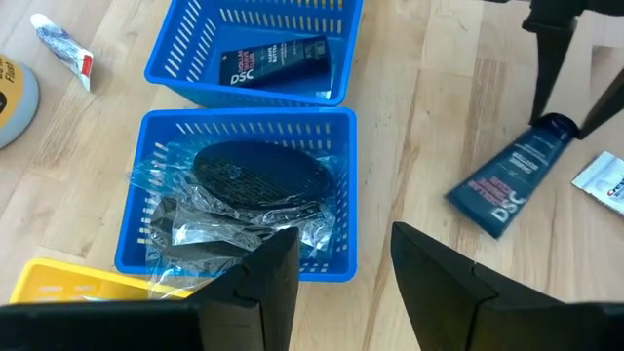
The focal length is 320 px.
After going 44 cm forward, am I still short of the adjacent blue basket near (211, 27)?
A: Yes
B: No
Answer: B: No
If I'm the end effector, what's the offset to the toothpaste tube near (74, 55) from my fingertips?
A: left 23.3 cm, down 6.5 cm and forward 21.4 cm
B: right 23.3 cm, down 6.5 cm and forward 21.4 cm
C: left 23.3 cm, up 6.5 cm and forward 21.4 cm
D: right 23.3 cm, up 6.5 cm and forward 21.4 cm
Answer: C: left 23.3 cm, up 6.5 cm and forward 21.4 cm
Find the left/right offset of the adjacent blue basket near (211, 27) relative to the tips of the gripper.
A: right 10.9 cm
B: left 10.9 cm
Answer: B: left 10.9 cm
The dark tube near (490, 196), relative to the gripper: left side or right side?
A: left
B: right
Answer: B: right
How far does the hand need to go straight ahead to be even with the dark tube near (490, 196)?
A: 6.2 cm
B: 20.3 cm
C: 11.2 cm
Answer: C: 11.2 cm
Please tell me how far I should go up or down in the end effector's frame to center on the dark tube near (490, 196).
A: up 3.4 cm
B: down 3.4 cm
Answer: B: down 3.4 cm
